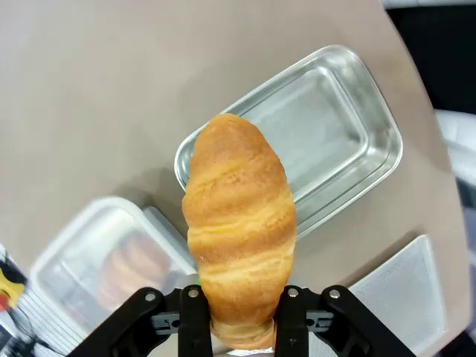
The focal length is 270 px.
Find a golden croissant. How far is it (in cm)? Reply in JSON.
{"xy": [238, 223], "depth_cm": 9.8}
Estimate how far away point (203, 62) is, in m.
0.241
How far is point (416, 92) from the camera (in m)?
0.253
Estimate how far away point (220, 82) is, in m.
0.247
